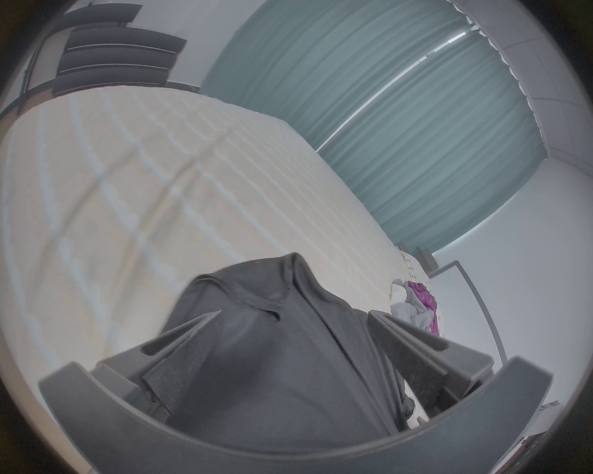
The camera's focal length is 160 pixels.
How far does the camera sit from the point at (236, 147)? -> 0.351 metres.
If I drew a straight line from the point at (392, 197) to the point at (174, 193), how long would it be? -> 1.629 metres.
The point at (392, 197) or the point at (330, 172): which one is nearer the camera? -> The point at (330, 172).
What depth does the camera see the point at (389, 224) at? -> 1.497 metres.
